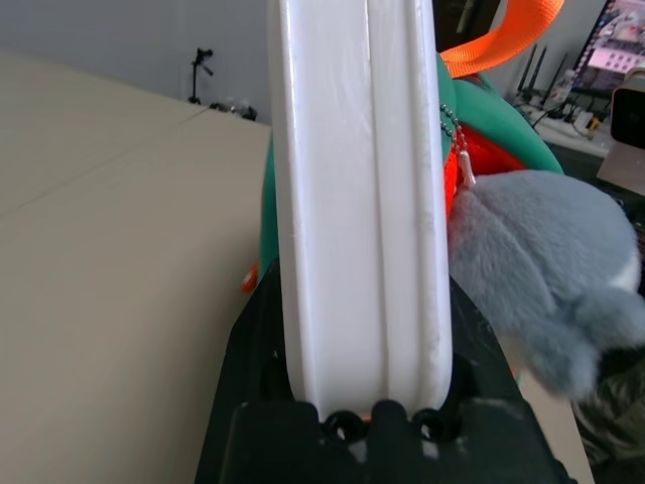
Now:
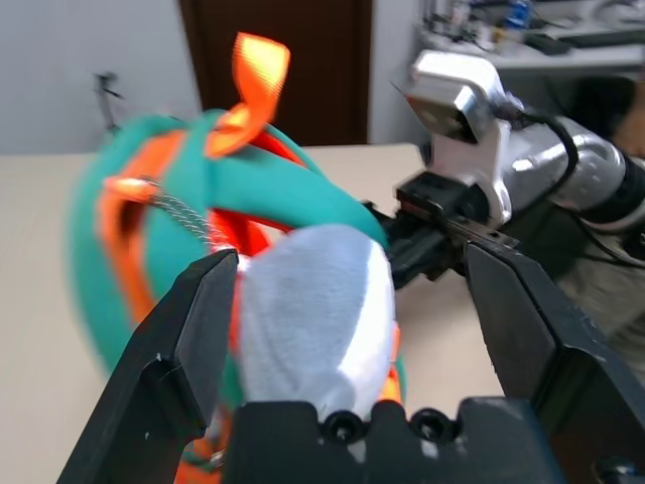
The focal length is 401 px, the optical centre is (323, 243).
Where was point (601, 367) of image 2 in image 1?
on the gripper
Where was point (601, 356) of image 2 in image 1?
on the gripper
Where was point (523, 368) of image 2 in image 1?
on the gripper
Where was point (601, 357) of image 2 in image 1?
on the gripper
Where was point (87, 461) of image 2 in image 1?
on the gripper
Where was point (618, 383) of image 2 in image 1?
on the gripper
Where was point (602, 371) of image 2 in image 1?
on the gripper
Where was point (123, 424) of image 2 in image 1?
on the gripper
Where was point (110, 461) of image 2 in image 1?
on the gripper
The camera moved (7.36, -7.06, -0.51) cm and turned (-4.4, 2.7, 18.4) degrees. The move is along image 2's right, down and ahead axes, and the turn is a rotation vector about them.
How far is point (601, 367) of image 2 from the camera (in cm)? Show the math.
In image 1: it moves with the camera, so can't triangulate
Depth ~ 7.0 cm
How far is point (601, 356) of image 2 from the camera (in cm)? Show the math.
In image 1: it moves with the camera, so can't triangulate
Depth ~ 7.2 cm
